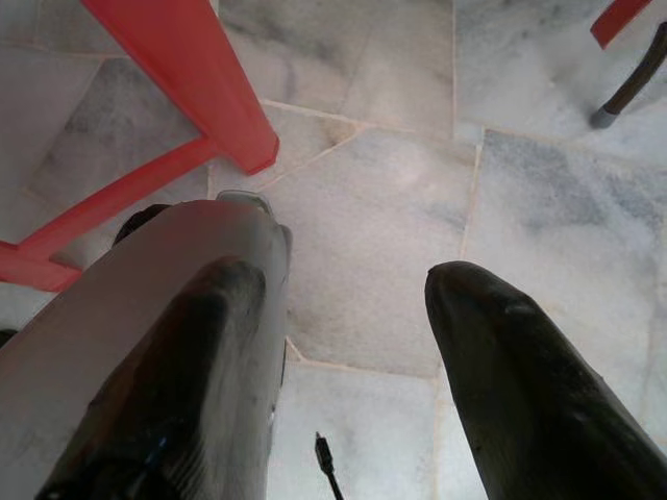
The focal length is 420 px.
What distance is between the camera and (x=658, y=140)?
1.890ft

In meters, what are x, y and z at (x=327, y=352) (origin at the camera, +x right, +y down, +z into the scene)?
(-0.006, 0.133, 0.532)

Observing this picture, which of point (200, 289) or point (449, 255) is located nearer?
point (200, 289)

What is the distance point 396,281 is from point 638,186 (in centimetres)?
36.2

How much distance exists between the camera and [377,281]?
54.4 centimetres

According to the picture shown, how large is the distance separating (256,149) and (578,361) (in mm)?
465

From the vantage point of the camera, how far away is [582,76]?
1.890 feet

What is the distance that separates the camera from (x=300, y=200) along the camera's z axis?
546 mm

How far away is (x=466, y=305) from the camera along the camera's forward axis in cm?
7.8

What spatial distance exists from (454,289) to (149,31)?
0.246 meters

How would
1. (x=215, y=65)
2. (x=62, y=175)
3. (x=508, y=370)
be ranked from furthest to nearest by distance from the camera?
(x=62, y=175)
(x=215, y=65)
(x=508, y=370)

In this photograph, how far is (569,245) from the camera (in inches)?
22.10

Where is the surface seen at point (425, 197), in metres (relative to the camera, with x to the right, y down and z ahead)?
(0.124, -0.067, 0.555)

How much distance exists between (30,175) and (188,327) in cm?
59.7

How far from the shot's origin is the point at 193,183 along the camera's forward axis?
0.538 m

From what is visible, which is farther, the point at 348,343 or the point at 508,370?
the point at 348,343

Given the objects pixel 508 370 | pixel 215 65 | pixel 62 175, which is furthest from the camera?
pixel 62 175

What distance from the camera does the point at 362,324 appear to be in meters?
0.538

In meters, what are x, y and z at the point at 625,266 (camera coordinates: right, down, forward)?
(0.398, 0.025, 0.564)

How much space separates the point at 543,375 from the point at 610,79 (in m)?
0.678

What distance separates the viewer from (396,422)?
53.0 cm

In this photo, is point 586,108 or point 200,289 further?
point 586,108

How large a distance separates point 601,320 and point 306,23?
564mm
